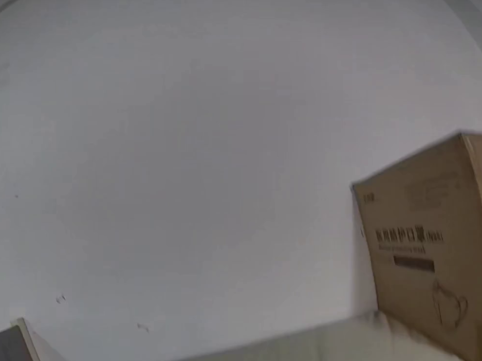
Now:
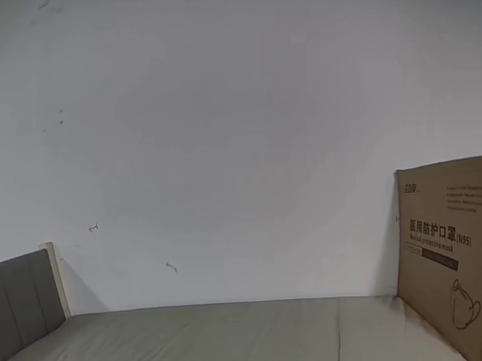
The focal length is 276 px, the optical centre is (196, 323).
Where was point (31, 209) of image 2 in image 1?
[0, 285]
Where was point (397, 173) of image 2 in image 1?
[353, 187]
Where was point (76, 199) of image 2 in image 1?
[40, 271]
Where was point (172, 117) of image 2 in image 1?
[120, 175]
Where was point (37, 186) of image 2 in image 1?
[2, 261]
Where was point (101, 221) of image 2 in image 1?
[67, 290]
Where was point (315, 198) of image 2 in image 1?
[275, 230]
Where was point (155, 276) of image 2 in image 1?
[128, 338]
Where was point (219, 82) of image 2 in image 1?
[161, 132]
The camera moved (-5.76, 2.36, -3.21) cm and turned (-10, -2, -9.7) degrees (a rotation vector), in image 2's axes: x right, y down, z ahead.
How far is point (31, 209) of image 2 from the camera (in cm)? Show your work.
Match in image 1: (0, 285)
Lens distortion: too large to triangulate
Estimated depth ≈ 116.0 cm
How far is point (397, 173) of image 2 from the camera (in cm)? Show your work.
Match in image 1: (353, 187)
Lens distortion: too large to triangulate
Estimated depth ≈ 76.5 cm
